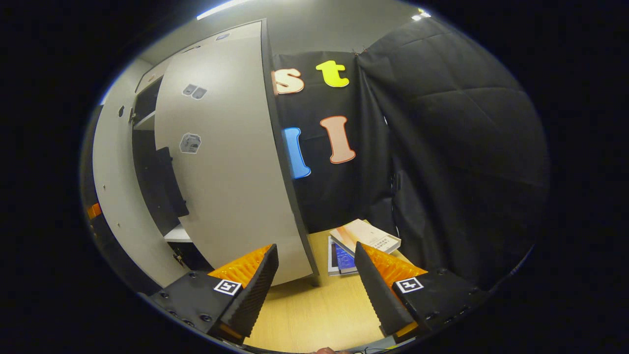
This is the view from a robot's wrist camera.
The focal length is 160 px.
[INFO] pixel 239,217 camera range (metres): 0.288
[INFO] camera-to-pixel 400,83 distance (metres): 0.578
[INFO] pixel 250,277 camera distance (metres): 0.081
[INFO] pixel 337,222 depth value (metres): 0.914
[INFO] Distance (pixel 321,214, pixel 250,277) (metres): 0.791
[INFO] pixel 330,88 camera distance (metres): 0.816
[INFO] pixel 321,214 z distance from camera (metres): 0.856
